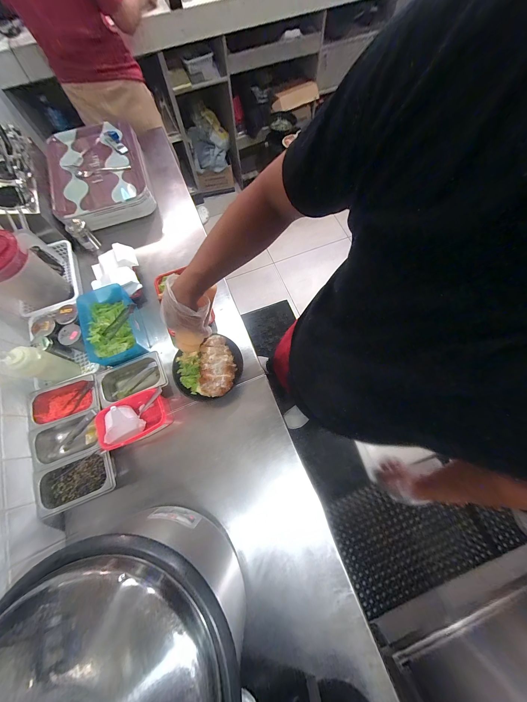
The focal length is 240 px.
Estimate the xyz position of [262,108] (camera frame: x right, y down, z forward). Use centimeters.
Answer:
(-0.7, -192.1, 191.3)

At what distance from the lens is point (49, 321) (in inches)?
27.52

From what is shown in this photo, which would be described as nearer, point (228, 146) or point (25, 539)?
point (25, 539)

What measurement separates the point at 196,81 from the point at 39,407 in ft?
6.617

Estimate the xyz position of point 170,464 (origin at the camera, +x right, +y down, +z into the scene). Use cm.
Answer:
(-27.0, 33.0, 70.4)

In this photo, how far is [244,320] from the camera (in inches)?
66.85

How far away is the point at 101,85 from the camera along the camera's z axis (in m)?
1.100

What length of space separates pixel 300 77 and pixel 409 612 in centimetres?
314.7

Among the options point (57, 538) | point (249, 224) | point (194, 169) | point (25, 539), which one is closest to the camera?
point (249, 224)

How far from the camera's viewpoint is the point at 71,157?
95.1 cm

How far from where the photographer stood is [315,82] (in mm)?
1645

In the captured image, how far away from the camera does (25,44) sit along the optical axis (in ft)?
3.925

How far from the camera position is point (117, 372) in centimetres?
67.5

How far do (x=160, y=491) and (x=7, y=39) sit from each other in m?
2.187

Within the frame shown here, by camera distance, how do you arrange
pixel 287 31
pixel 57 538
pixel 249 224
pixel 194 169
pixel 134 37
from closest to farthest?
1. pixel 249 224
2. pixel 57 538
3. pixel 134 37
4. pixel 287 31
5. pixel 194 169

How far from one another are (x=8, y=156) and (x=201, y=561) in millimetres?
1363

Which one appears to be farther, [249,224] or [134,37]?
[134,37]

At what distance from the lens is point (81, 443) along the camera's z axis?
64.6cm

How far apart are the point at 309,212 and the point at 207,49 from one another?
6.221 feet

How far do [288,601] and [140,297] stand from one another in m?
0.899

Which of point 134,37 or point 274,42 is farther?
point 274,42

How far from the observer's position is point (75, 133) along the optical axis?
3.209 feet

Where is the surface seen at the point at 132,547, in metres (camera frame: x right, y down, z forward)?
(-0.201, 0.301, 0.371)
